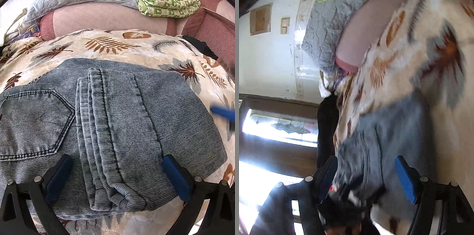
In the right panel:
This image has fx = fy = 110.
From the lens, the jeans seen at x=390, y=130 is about 18.4 cm away.
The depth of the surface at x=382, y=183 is 16.6 cm.
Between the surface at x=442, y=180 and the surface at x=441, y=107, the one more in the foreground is the surface at x=442, y=180.
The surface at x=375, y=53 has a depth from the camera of 37.0 cm.
